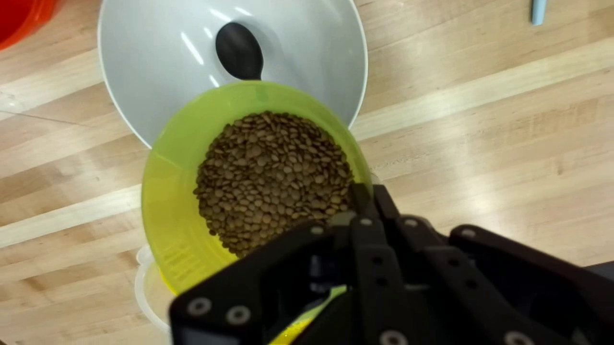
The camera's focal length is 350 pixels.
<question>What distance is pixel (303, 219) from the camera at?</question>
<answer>20.1 cm</answer>
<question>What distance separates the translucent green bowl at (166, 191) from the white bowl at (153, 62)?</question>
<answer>11.8 cm</answer>
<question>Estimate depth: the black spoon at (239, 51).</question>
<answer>27.7 cm</answer>
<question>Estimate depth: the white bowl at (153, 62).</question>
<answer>26.2 cm</answer>
